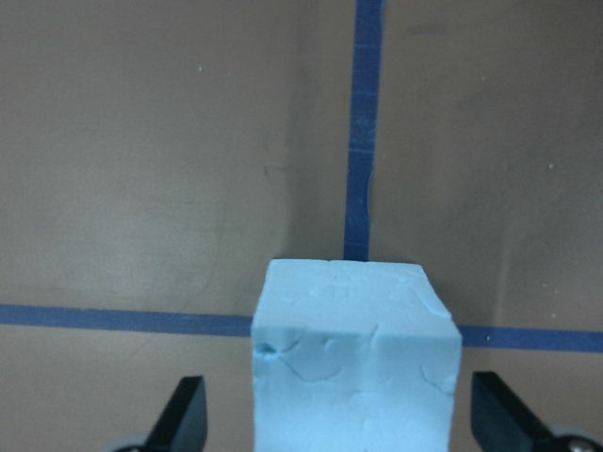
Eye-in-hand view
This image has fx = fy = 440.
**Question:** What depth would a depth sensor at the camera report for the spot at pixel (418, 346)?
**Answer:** 12.2 cm

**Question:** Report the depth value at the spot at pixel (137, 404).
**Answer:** 20.3 cm

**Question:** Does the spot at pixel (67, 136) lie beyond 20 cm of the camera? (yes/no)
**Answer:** no

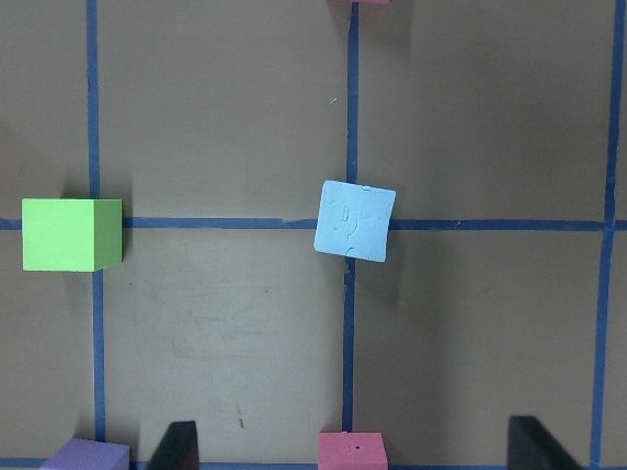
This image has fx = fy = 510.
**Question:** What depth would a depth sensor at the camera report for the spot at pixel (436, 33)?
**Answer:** 46.6 cm

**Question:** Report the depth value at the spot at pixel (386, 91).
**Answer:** 46.9 cm

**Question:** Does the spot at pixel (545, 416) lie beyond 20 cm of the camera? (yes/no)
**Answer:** yes

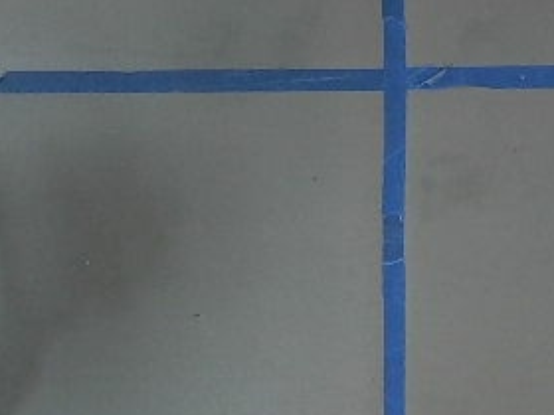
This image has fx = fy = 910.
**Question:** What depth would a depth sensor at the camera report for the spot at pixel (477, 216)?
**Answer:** 41.6 cm

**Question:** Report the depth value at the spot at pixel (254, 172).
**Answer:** 42.5 cm

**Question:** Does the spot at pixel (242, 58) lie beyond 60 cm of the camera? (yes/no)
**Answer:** no

